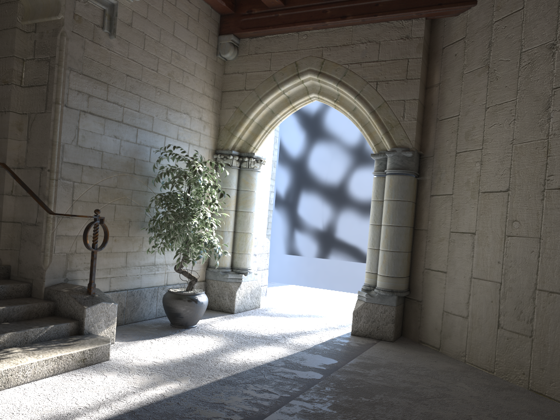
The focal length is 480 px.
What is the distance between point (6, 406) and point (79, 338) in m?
0.90

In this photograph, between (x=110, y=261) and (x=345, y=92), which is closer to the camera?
(x=110, y=261)

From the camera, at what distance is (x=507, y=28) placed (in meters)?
3.69

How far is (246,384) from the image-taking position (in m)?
2.92

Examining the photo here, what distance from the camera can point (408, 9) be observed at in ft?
14.0

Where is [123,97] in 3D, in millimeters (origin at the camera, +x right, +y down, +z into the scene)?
(-1301, -1125, 4023)

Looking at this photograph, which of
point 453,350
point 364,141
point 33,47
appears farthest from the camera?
point 364,141

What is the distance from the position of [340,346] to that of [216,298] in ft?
5.47

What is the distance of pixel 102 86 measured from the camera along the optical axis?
382cm

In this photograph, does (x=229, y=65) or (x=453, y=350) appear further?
(x=229, y=65)

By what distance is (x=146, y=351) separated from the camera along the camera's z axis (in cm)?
344

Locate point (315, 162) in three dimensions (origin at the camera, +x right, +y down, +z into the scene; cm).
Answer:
(50, -98, 680)

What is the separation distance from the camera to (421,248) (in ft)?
14.8

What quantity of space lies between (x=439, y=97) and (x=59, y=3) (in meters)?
3.20

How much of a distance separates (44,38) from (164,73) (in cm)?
113

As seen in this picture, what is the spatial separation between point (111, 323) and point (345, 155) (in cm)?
411

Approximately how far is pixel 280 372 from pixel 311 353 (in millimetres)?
598

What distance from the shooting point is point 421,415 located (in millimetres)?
2646

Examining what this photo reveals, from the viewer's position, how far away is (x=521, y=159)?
3470mm

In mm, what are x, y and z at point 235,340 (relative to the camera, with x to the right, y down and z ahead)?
(-365, 888, 3968)

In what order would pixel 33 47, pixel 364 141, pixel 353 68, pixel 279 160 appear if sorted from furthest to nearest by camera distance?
pixel 279 160 > pixel 364 141 > pixel 353 68 > pixel 33 47

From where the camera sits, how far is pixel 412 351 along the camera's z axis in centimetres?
409
